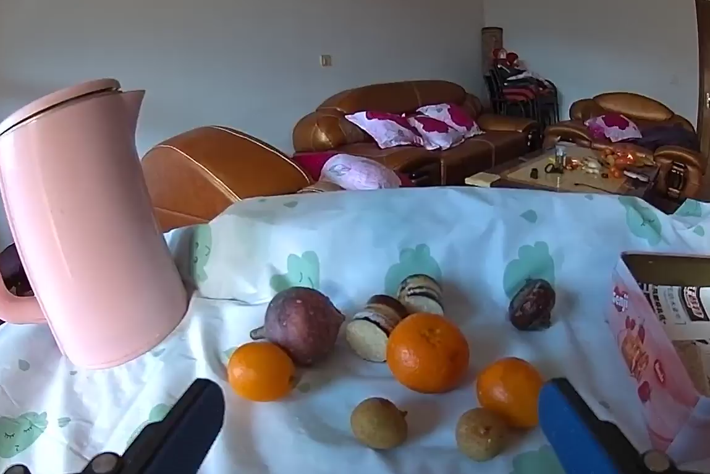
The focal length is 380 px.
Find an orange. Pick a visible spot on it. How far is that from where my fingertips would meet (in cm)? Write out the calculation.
Where the fingertips would meet: at (378, 372), depth ≈ 13.1 cm
Orange: at (426, 348), depth ≈ 19.9 cm
Forward = object depth − fingertip depth = 19.9 − 13.1 = 6.8 cm
Right of the fingertips ≈ 2.6 cm
Down from the fingertips ≈ 0.5 cm
Total distance = √(forward² + right² + down²) = √(6.8² + 2.6² + 0.5²) = 7.3 cm
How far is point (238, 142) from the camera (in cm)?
116.1
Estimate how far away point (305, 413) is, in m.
0.20
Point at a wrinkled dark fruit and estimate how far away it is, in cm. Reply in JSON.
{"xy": [529, 312], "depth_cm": 23.4}
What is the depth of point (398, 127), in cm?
232.1
